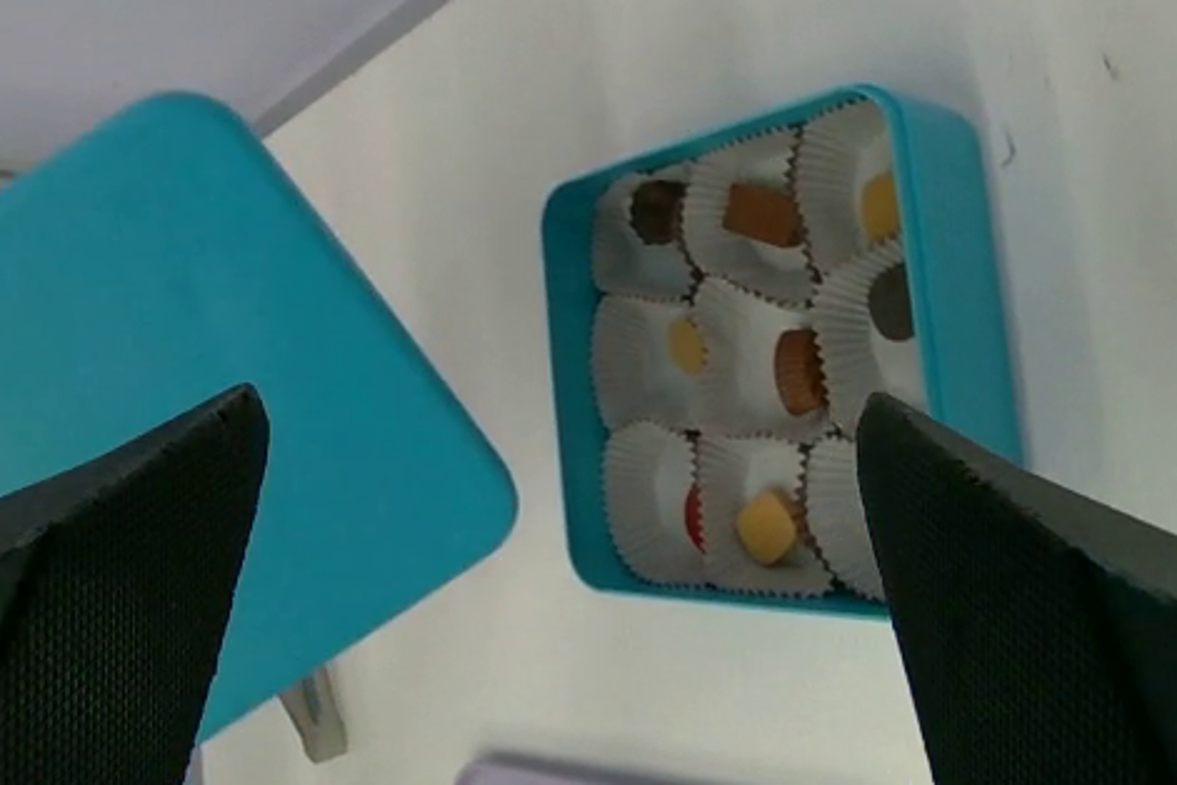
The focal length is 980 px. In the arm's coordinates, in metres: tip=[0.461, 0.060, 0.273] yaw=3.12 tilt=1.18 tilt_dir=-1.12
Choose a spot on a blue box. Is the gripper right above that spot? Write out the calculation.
Blue box: at (948, 231)
Spot straight below the gripper: (1144, 407)
Gap right in the image ~ -0.046 m
Gap up in the image ~ 0.059 m
Image right, in the arm's axes = (cos(yaw), sin(yaw)) = (cos(3.12), sin(3.12)) = (-1.000, 0.022)
Image up, in the arm's axes = (-sin(yaw), cos(yaw)) = (-0.022, -1.000)
Move = gap right * image right + gap up * image up = -0.046 * (-1.000, 0.022) + 0.059 * (-0.022, -1.000) = (0.045, -0.060) m
Target = tip + move = (0.461, 0.060) + (0.045, -0.060) = (0.506, 0.000) m
Length of the move = sqrt(0.045**2 + (-0.060)**2) = 0.075 m
Lined up (within 0.02 m)? 0.075 >= 0.02, so no
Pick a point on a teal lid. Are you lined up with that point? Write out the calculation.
Teal lid: at (153, 273)
Spot straight below the gripper: (1144, 407)
Gap right in the image ~ -0.171 m
Gap up in the image ~ 0.035 m
Image right, in the arm's axes = (cos(yaw), sin(yaw)) = (cos(3.12), sin(3.12)) = (-1.000, 0.022)
Image up, in the arm's axes = (-sin(yaw), cos(yaw)) = (-0.022, -1.000)
Move = gap right * image right + gap up * image up = -0.171 * (-1.000, 0.022) + 0.035 * (-0.022, -1.000) = (0.170, -0.039) m
Target = tip + move = (0.461, 0.060) + (0.170, -0.039) = (0.631, 0.021) m
Length of the move = sqrt(0.170**2 + (-0.039)**2) = 0.174 m
Lined up (within 0.02 m)? 0.174 >= 0.02, so no
